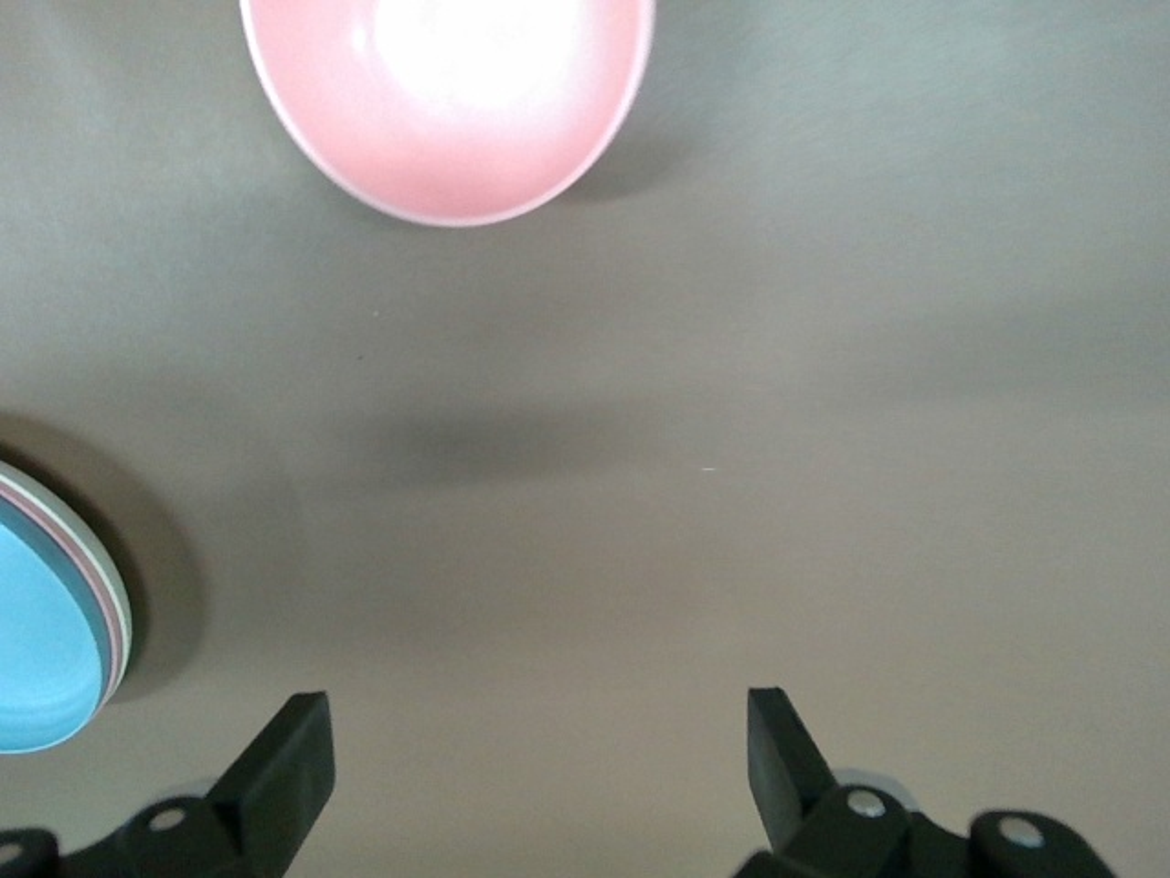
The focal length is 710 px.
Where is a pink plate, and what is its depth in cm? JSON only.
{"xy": [448, 110], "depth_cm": 28.3}
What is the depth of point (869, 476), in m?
0.341
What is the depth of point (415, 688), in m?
0.422
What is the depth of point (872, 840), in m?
0.096
